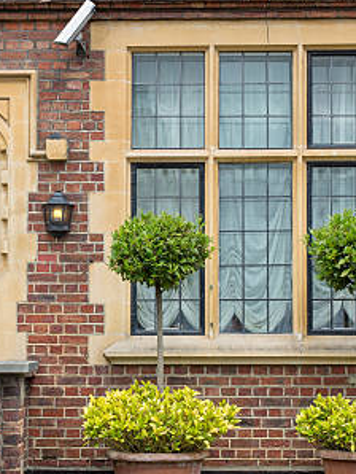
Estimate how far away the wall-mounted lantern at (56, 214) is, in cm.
1021.9
